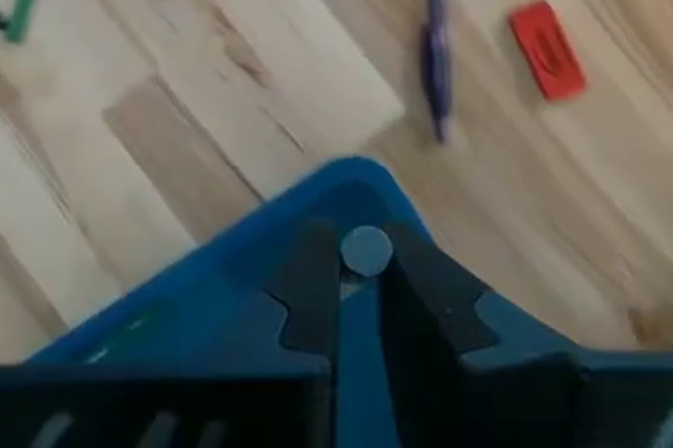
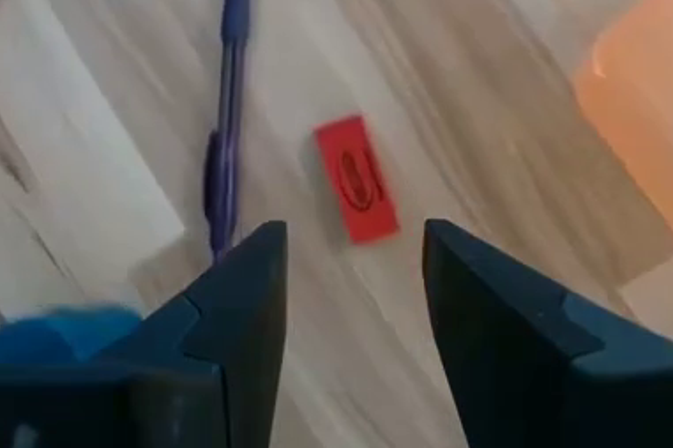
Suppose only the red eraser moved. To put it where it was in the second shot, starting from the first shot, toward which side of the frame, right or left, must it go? Left
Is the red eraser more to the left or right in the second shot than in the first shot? Left
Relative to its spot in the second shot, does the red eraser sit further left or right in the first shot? Right
